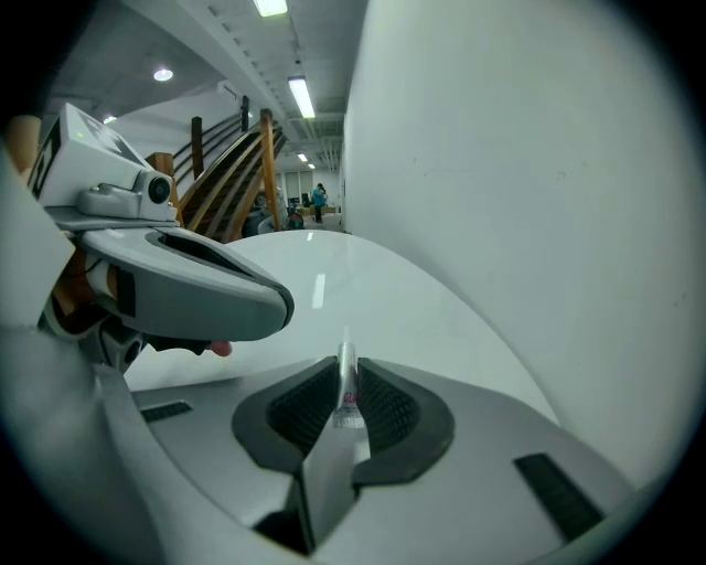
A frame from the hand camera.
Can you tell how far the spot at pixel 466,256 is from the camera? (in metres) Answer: Maybe 0.212 metres.
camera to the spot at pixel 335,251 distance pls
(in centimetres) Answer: The spot at pixel 335,251 sits about 40.8 centimetres away.
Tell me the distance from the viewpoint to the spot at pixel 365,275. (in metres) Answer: It's roughly 0.295 metres from the lens.
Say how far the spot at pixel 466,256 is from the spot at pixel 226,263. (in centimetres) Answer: They're about 27.3 centimetres apart.
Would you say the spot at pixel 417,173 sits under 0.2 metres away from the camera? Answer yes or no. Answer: No
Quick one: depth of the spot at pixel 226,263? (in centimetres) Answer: It's 8.6 centimetres away.
